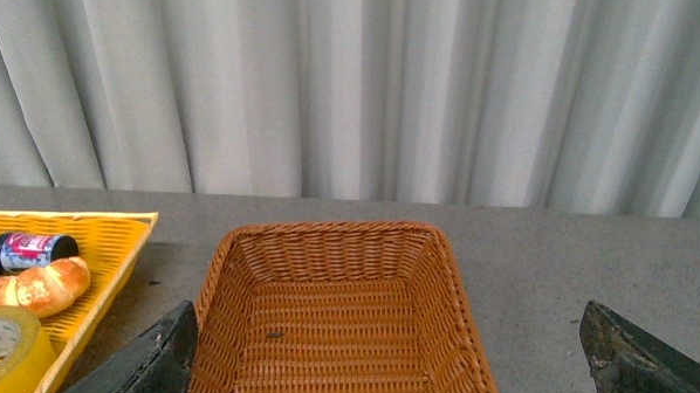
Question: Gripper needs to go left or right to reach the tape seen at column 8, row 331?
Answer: left

